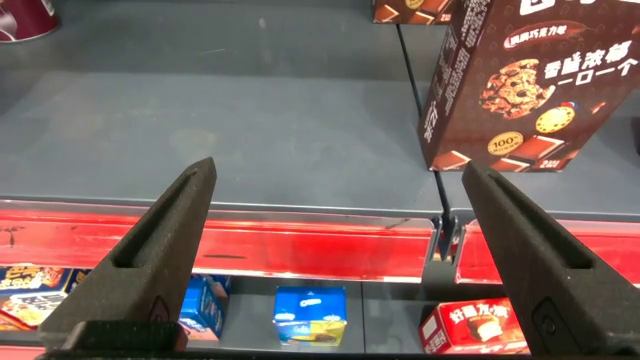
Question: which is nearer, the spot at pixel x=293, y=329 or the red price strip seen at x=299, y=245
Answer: The red price strip seen at x=299, y=245.

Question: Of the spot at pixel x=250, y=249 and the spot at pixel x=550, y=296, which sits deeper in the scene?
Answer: The spot at pixel x=250, y=249.

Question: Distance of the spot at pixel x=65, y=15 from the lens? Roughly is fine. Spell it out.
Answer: Thirty-six centimetres.

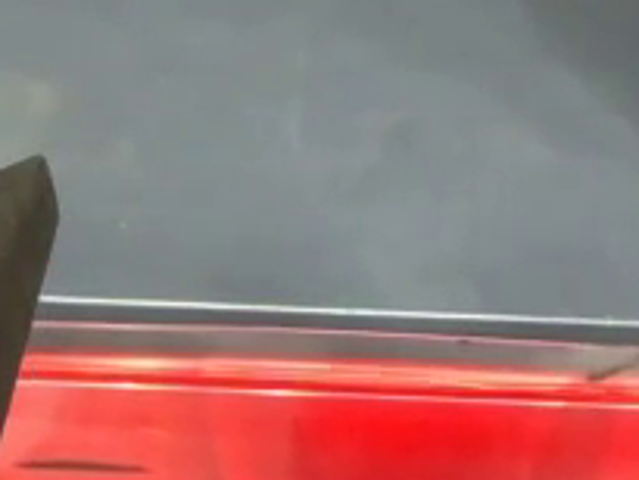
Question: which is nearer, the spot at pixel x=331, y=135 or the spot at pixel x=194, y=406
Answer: The spot at pixel x=194, y=406.

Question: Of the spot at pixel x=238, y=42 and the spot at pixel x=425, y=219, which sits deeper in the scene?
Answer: The spot at pixel x=238, y=42.

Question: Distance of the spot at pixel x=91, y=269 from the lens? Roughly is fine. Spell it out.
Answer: Twenty-one centimetres.

